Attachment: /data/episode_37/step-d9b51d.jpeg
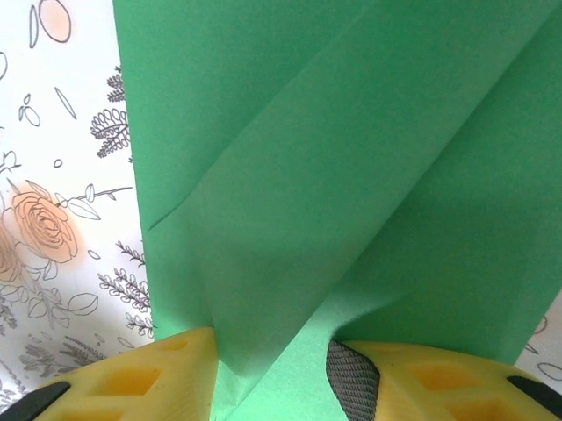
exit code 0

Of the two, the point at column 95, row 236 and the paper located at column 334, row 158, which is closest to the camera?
paper located at column 334, row 158
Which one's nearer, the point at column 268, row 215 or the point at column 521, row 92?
point at column 521, row 92
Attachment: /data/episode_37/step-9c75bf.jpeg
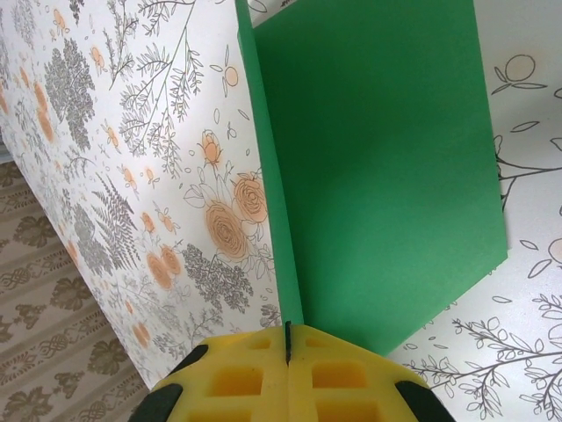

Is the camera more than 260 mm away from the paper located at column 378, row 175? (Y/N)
N
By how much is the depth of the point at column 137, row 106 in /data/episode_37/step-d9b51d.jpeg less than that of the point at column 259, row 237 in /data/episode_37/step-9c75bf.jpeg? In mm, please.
123
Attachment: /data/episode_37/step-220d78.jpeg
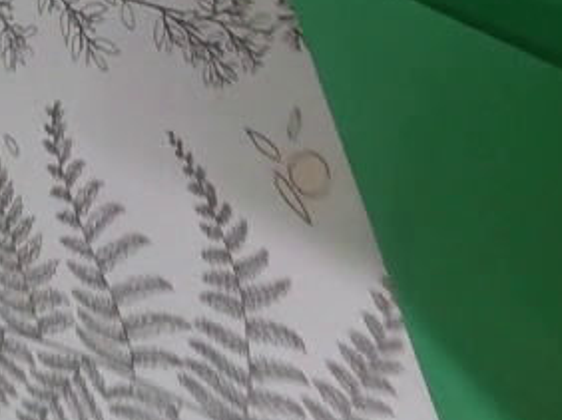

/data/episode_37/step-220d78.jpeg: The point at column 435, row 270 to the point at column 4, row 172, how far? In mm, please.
93
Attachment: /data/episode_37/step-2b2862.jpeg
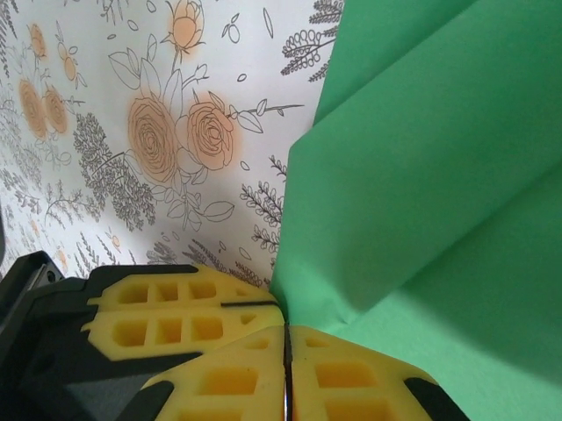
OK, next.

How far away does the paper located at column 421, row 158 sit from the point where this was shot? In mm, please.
80
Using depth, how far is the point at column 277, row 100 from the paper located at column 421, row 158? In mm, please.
48
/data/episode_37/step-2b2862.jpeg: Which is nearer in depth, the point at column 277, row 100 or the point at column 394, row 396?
point at column 394, row 396
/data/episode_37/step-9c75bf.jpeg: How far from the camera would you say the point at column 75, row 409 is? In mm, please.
590
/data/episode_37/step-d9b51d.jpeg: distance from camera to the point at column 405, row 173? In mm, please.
64
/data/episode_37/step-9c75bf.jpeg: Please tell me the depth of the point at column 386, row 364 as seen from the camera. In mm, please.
68
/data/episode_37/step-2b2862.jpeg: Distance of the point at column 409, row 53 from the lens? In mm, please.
76
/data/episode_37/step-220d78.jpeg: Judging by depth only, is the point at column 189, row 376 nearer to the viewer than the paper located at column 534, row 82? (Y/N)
N
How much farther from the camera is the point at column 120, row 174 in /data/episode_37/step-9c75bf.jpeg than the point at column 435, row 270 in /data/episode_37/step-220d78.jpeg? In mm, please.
184
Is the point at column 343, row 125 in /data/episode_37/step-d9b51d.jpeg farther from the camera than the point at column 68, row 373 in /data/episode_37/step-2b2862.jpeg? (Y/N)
N
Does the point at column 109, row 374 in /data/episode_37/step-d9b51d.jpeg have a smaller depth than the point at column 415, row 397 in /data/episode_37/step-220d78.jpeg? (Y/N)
Y
